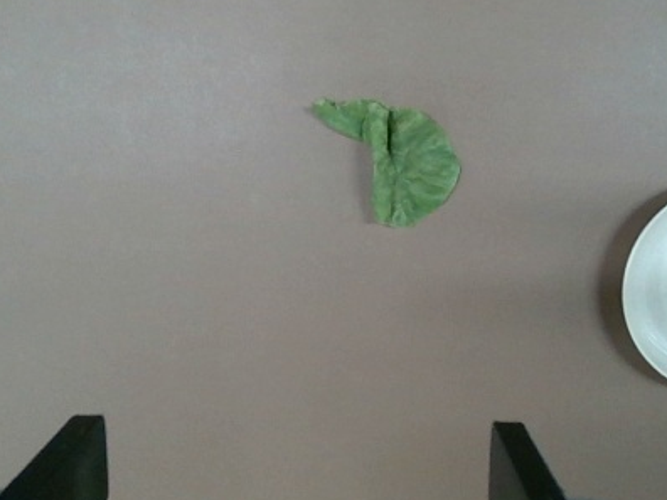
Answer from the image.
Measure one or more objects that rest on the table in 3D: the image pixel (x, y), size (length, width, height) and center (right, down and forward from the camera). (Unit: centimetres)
- green leaf: [416, 169]; [13.7, 9.0, 1.6]; [5.6, -9.3, 59.1] cm

